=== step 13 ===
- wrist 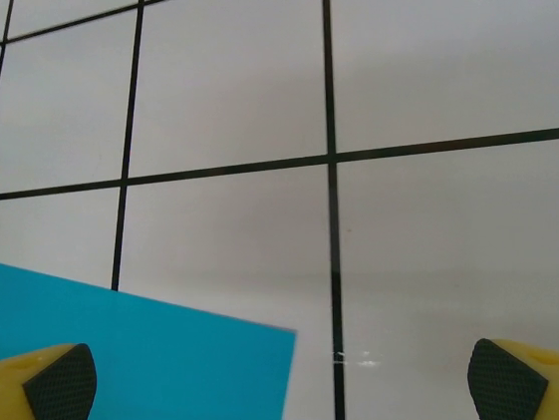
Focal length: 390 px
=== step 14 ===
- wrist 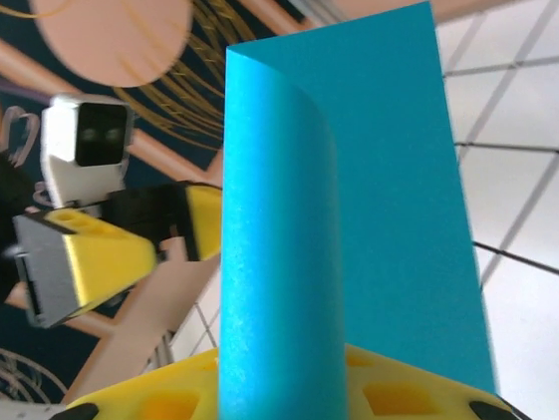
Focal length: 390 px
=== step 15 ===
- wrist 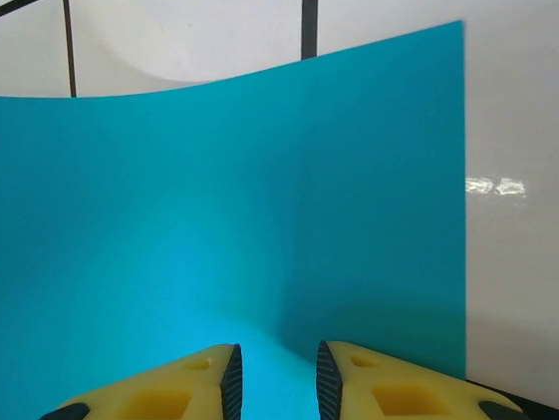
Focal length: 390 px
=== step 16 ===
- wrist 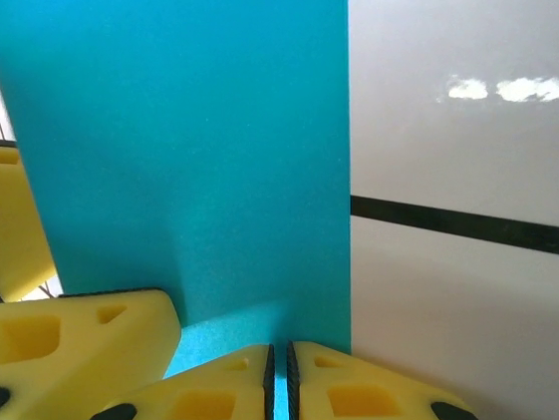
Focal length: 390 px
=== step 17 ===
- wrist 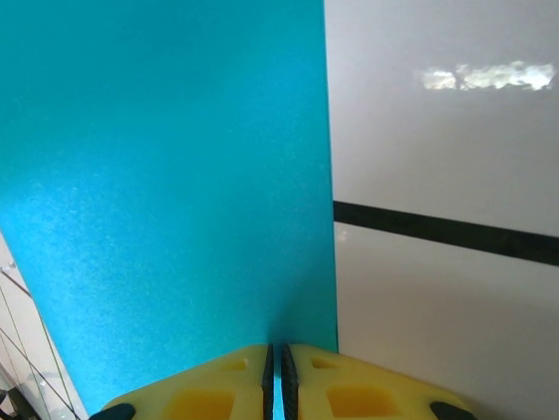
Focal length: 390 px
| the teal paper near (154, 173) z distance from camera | 89 mm |
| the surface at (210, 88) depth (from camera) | 73 mm |
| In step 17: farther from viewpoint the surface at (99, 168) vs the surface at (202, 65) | the surface at (99, 168) |
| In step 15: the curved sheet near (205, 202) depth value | 108 mm |
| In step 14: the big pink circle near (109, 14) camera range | 673 mm |
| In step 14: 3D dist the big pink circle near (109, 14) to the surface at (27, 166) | 295 mm |
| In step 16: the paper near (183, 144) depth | 79 mm |
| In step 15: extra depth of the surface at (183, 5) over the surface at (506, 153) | 37 mm |
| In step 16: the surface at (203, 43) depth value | 70 mm |
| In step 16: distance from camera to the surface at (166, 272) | 92 mm |
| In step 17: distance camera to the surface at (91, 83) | 88 mm |
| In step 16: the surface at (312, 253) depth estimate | 81 mm |
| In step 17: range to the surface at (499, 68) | 48 mm |
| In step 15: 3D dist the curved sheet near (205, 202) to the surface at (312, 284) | 38 mm |
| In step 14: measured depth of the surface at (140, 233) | 278 mm |
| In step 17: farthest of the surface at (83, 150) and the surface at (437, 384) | the surface at (83, 150) |
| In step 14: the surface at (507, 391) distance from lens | 270 mm |
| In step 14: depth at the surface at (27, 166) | 659 mm |
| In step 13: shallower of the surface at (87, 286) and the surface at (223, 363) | the surface at (223, 363) |
